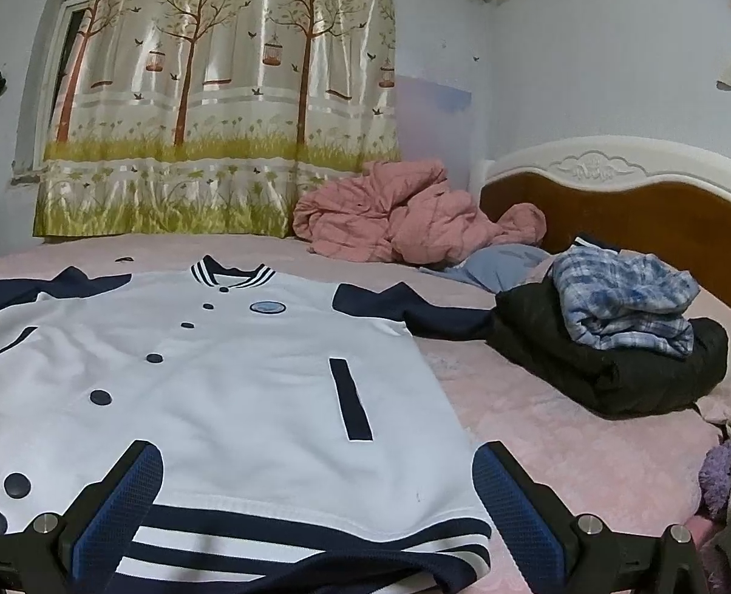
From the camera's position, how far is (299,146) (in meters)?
1.46

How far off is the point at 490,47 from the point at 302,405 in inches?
81.50

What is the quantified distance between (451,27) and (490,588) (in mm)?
2118

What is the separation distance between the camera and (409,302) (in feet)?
2.20

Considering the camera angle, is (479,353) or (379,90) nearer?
(479,353)

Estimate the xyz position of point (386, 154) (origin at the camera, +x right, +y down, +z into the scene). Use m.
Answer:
(0.104, -0.626, 1.564)

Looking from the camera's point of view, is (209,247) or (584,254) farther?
(209,247)

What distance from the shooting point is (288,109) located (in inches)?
53.94

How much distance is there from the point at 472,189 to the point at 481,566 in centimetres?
174.1

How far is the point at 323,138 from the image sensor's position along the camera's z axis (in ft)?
4.85

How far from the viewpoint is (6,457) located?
0.14 m

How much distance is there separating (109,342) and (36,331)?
12.2 cm

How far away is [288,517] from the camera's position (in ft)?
0.54

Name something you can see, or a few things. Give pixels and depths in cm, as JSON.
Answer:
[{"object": "pink quilt", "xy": [398, 218], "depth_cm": 121.7}, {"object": "headboard", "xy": [623, 200], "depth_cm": 90.8}]

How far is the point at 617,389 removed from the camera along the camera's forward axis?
30.0cm

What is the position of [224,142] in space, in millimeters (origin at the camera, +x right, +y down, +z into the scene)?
(-548, -641, 1347)

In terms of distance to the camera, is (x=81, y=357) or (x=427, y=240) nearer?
(x=81, y=357)

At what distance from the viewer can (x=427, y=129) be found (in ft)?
5.31
